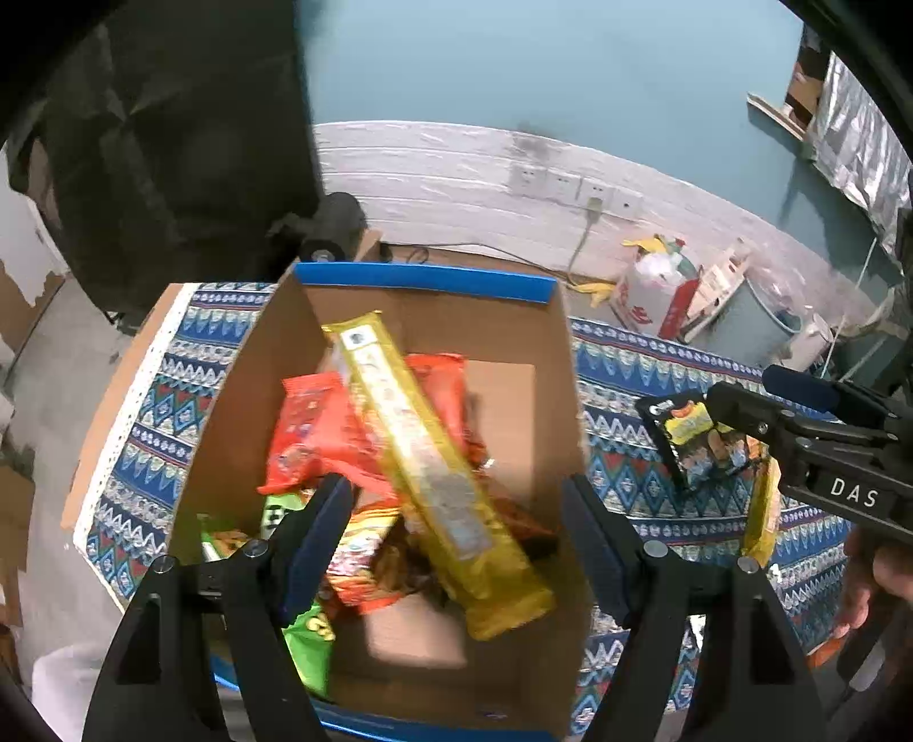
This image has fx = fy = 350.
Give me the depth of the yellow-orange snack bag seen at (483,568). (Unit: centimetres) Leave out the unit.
14.2
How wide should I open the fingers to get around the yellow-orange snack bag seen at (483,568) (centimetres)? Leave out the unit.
3.7
